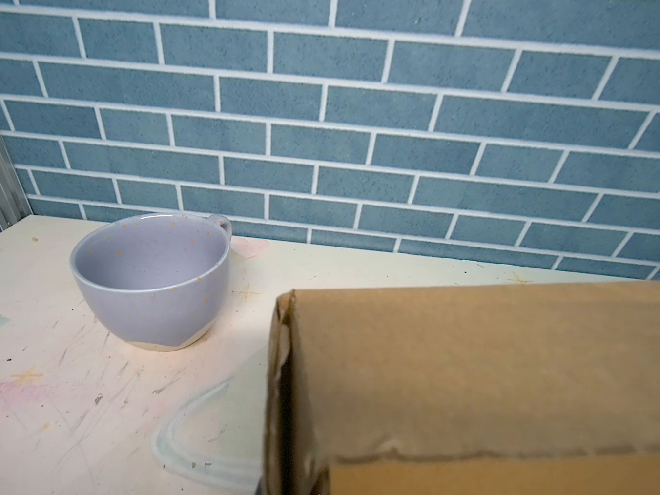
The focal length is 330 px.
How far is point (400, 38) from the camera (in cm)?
34.0
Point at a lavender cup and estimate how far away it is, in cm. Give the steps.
Location: (148, 265)
Edges: (147, 348), (151, 214)
Size in pixels = sqrt((151 - 147)^2 + (348 - 214)^2) = 134 px
True size: about 12.3 cm
Depth = focal length * true size / size in pixels = 330 * 12.3 / 134 = 30.3 cm
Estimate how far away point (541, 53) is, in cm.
33.5
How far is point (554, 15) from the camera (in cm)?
31.7
